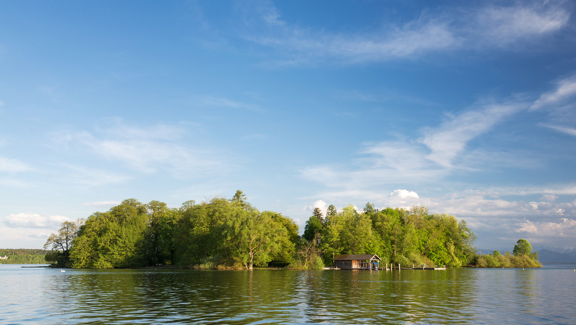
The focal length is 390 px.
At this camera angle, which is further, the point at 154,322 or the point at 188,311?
the point at 188,311

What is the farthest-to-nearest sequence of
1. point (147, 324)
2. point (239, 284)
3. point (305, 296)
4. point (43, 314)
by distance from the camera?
point (239, 284) > point (305, 296) > point (43, 314) > point (147, 324)

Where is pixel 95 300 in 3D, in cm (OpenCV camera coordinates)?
(-1537, 1097, 3091)

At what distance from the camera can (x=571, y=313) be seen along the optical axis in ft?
83.2

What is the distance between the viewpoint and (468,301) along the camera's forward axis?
3178cm

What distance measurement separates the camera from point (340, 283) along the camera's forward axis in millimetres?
52750

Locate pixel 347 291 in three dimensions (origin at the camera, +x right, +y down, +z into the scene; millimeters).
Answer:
(6304, 13544, 40875)

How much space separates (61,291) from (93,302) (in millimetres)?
12692

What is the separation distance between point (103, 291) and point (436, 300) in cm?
3147

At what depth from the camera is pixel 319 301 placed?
30.9 m

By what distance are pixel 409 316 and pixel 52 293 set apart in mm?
33555

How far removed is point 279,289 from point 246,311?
17772 mm

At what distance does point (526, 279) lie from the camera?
223 ft

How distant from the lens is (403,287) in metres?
45.6

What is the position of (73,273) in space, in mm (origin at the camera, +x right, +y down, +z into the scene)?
(-42544, 22009, 76750)

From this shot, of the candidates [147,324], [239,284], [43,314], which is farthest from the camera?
[239,284]

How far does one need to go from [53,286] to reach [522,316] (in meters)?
47.9

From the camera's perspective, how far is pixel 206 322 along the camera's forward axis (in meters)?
20.5

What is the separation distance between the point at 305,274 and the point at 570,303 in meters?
52.6

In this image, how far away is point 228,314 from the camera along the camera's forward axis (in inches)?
928

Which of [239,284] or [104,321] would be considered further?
[239,284]

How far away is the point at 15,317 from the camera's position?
22.4m
